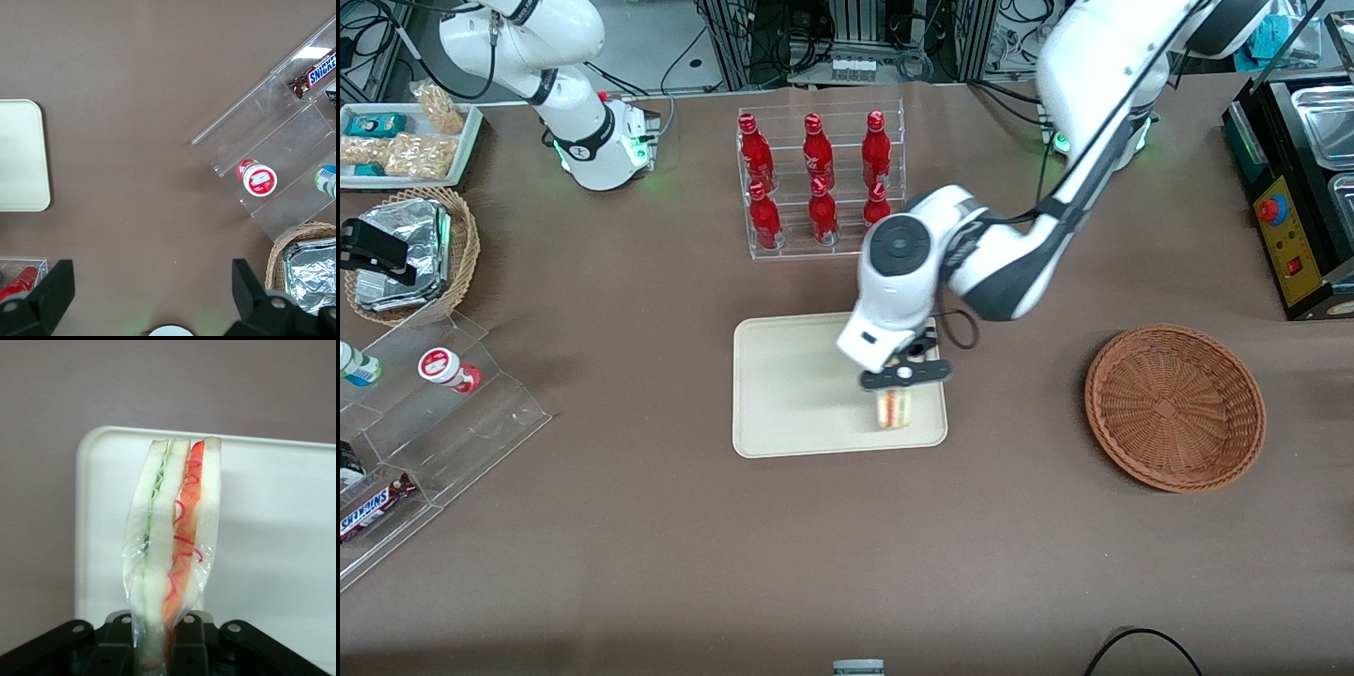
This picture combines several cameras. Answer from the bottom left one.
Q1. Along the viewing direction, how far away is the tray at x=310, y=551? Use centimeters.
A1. Roughly 29.0 centimeters.

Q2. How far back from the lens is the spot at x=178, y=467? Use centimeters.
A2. 14.6 centimeters from the camera.

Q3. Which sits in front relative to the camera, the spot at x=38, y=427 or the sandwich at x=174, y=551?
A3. I'd say the sandwich at x=174, y=551.

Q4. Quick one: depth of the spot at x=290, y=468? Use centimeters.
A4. I'd estimate 27.9 centimeters.

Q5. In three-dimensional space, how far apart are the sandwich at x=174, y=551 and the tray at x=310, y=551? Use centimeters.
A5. Straight line: 22.9 centimeters.

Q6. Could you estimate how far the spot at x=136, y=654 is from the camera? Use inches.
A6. 4.3 inches or so.

